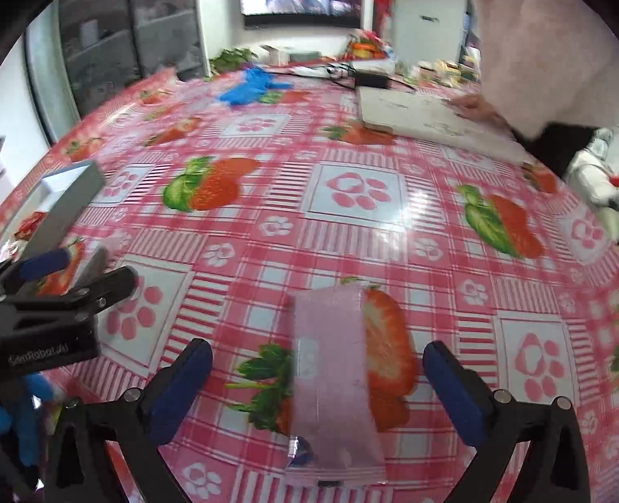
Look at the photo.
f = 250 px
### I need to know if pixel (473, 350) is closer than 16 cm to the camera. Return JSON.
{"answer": true}

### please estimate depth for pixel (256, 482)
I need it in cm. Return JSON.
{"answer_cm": 6.8}

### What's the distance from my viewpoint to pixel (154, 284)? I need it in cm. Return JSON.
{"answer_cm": 13.1}

